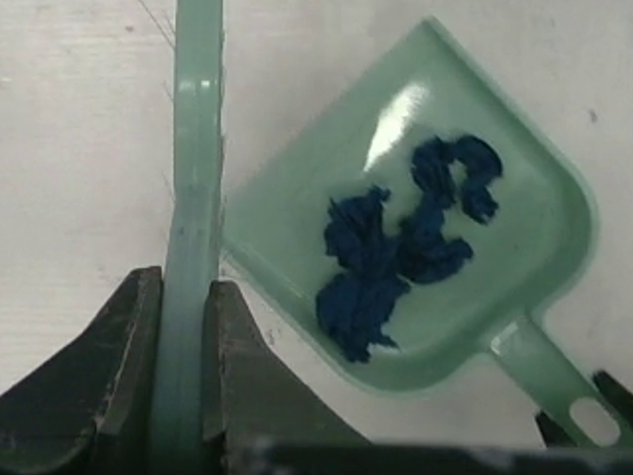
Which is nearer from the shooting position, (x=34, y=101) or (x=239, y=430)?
(x=239, y=430)

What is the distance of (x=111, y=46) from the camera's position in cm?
38.1

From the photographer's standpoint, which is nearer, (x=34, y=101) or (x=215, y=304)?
(x=215, y=304)

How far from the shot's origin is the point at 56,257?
0.39 meters

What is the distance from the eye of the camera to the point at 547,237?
40.8 centimetres

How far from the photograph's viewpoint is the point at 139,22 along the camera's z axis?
38.1 centimetres

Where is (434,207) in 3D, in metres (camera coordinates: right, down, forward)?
(0.055, -0.014, 0.382)

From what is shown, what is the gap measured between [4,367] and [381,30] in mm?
264

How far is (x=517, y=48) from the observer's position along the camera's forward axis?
0.40m

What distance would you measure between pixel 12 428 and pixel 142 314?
0.135 ft

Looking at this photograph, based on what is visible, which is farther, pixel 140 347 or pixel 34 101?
pixel 34 101

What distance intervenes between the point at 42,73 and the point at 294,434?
1.145ft

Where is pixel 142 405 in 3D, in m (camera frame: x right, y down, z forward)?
(-0.020, 0.019, 0.087)

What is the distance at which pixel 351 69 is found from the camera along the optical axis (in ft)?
1.30

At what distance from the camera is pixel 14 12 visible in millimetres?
373

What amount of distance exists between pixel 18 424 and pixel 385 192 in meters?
0.32

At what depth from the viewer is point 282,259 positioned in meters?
0.39

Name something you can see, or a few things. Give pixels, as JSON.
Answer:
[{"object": "green hand brush", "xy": [194, 117]}]
